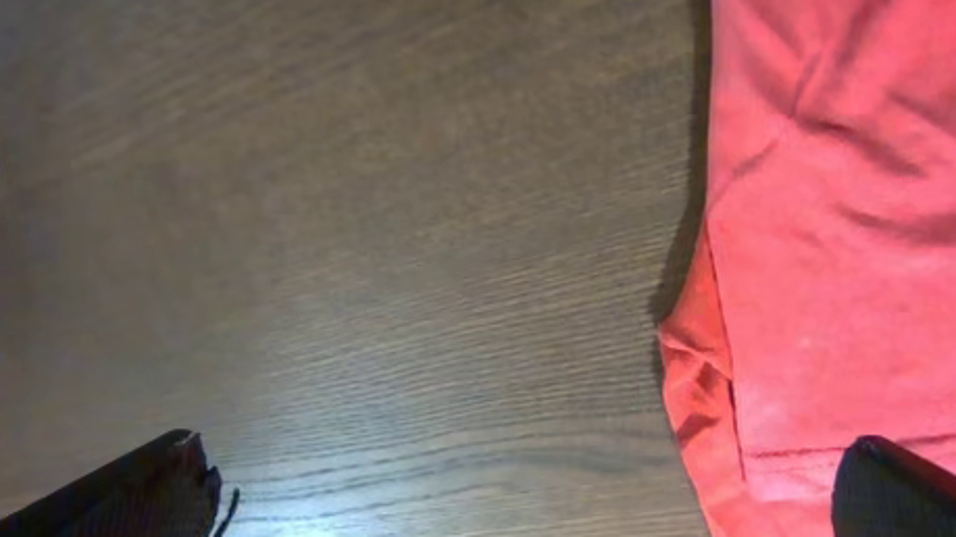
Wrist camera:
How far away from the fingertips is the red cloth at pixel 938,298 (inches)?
roughly 6.3 in

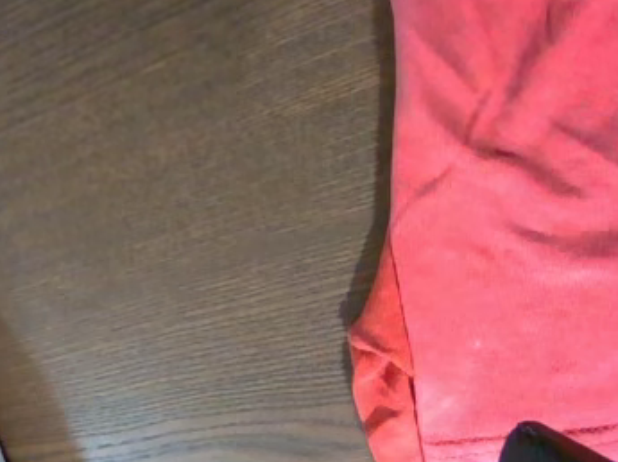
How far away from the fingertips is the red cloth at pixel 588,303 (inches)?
roughly 6.0 in

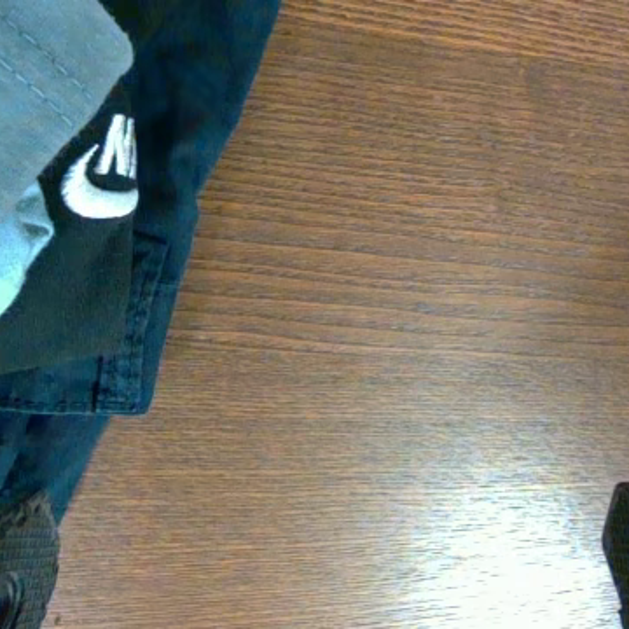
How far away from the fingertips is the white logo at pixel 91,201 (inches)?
roughly 3.5 in

